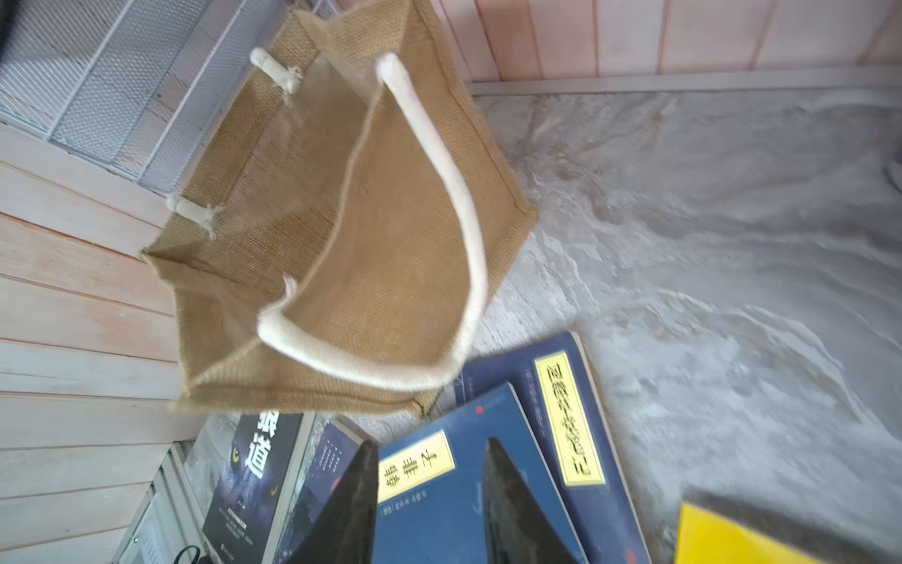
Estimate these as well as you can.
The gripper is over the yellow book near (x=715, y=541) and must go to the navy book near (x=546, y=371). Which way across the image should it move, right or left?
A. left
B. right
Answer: A.
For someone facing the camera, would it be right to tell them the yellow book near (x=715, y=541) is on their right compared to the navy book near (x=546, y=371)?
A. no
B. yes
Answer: A.
